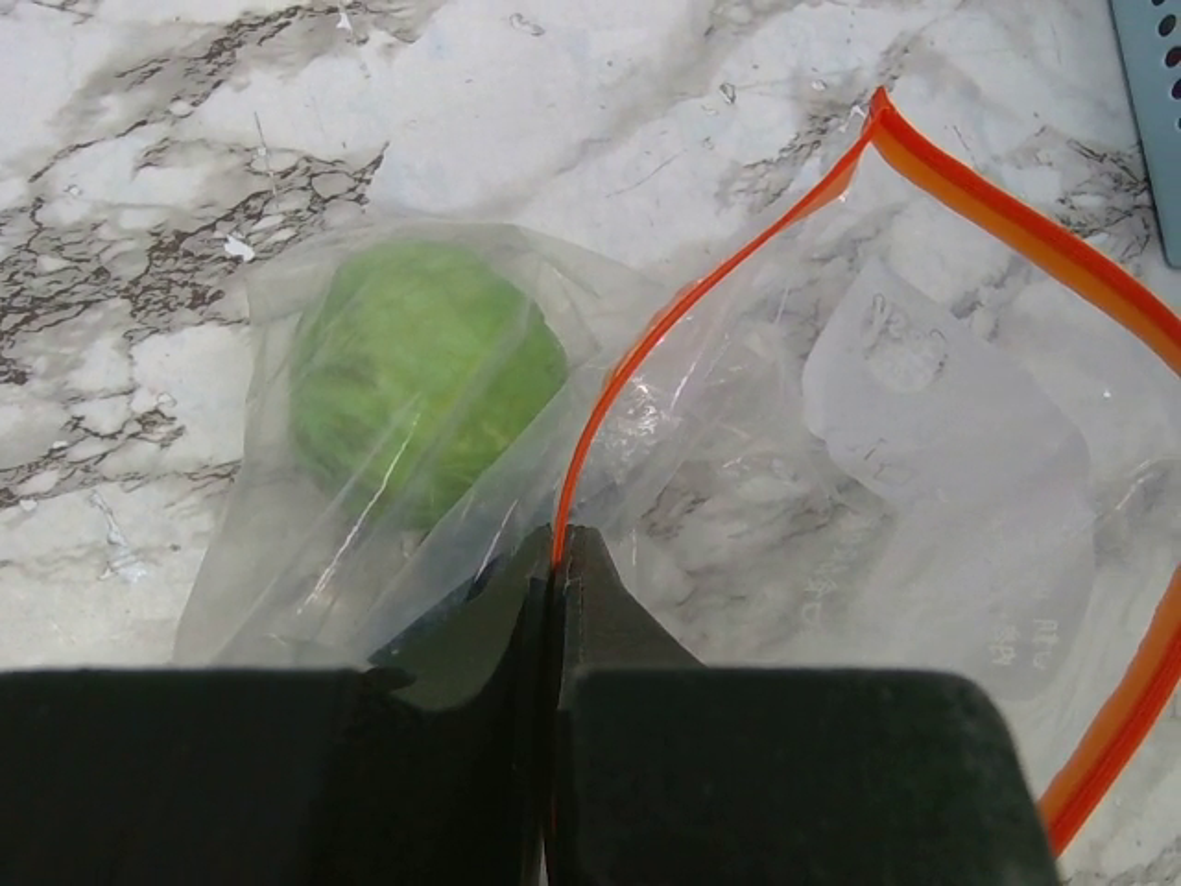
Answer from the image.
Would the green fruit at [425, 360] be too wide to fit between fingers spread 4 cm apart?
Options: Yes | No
Yes
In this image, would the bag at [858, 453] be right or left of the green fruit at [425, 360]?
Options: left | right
right
